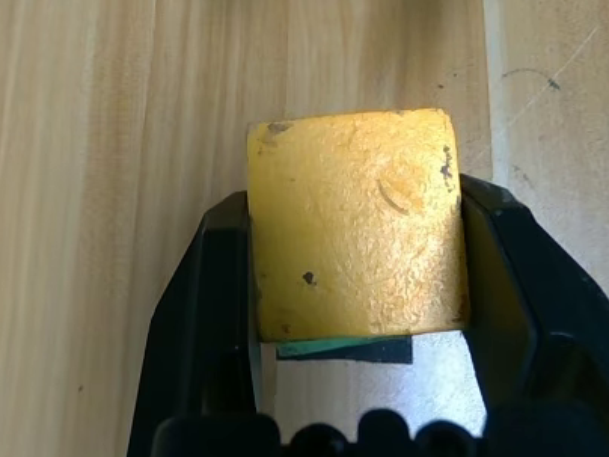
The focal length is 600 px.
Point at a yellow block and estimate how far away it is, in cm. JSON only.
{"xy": [353, 193], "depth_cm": 11.1}
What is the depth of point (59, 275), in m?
0.228
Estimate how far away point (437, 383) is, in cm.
21.2
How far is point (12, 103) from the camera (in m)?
0.244
